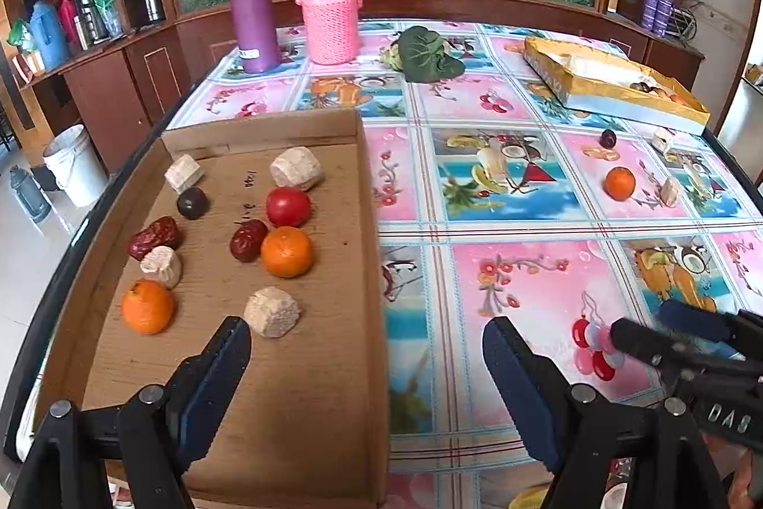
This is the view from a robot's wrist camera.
Prompt: If this were one lens of a stereo pair, which would show the larger disparity between left and right images: the pink cylinder near (332, 36) or the round orange tangerine near (288, 256)?
Response: the round orange tangerine

Prompt: If the photo is rotated 90 degrees clockwise, which ends up farther left: the pink cylinder near (332, 36) or the round orange tangerine near (288, 256)?
Response: the round orange tangerine

